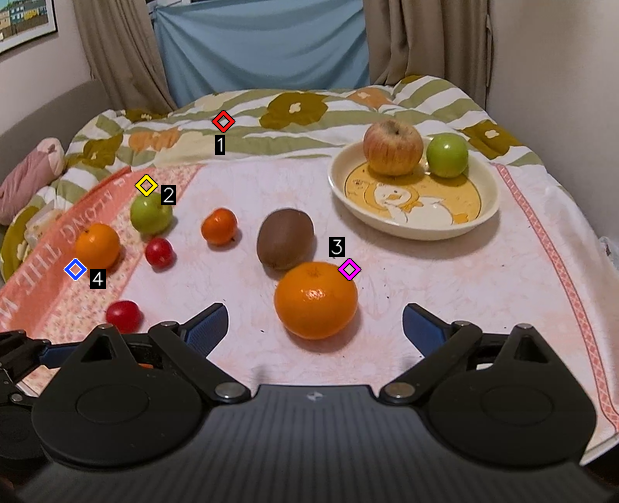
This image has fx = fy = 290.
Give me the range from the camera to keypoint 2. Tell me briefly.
Roughly 41.0 cm from the viewpoint.

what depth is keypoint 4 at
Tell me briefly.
I'd say 28.3 cm.

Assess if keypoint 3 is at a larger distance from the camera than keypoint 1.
No.

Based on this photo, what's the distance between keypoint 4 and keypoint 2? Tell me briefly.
About 18.6 cm apart.

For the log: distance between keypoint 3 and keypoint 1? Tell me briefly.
Close to 97.6 cm.

